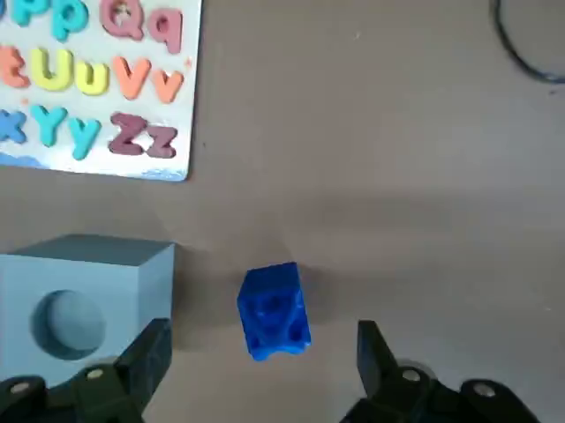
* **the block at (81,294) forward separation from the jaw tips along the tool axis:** 0.074 m
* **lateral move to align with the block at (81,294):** 0.132 m to the left
